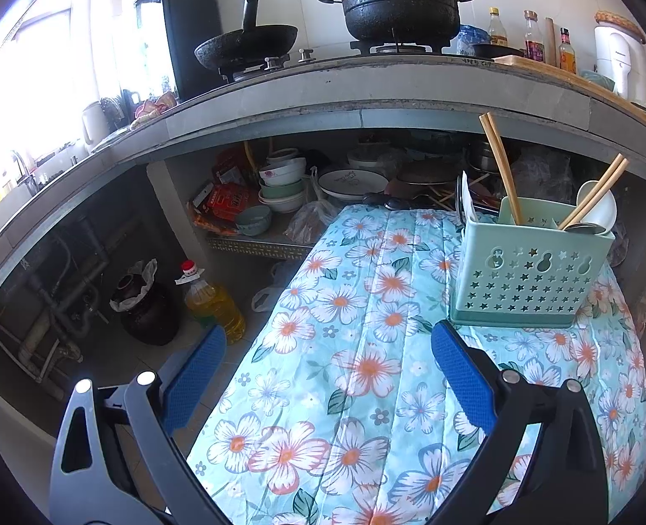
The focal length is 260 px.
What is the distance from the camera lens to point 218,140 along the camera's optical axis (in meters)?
0.482

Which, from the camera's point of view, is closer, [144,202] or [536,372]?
[536,372]

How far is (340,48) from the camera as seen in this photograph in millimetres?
666

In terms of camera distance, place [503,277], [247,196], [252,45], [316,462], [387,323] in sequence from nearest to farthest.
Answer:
[316,462], [503,277], [387,323], [252,45], [247,196]

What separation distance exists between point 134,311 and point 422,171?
1.052m

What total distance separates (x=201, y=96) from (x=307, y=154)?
2.013 feet

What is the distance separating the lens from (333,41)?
652 millimetres

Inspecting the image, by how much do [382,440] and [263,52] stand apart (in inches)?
30.65

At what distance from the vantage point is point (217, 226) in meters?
0.746

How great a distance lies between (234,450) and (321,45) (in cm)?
107.1

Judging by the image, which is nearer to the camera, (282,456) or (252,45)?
(282,456)

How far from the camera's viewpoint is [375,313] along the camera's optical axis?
303 mm

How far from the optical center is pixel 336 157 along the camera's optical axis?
3.172 feet

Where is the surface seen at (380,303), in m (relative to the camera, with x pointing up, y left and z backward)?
(-0.051, -0.070, -0.311)

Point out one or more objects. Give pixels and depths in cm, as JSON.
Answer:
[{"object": "wok", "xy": [248, 50], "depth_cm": 45.1}, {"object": "oil bottle", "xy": [210, 301], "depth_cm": 80.6}]

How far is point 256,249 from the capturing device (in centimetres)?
73.5

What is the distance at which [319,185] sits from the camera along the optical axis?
2.267 ft

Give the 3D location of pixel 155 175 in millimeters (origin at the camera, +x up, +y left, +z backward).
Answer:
(262, 518, -637)
